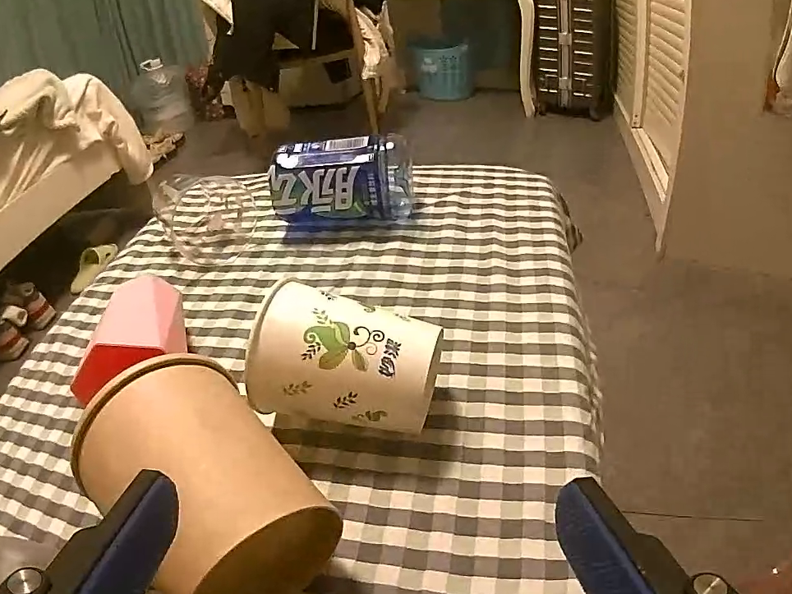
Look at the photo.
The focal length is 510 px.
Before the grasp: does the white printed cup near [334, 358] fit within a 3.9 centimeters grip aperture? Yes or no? no
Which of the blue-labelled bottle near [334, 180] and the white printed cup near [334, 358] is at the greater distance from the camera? blue-labelled bottle
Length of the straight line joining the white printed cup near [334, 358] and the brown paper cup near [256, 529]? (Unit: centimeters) 9.1
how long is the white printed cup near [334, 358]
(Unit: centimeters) 8.4
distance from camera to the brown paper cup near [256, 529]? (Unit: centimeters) 14.4
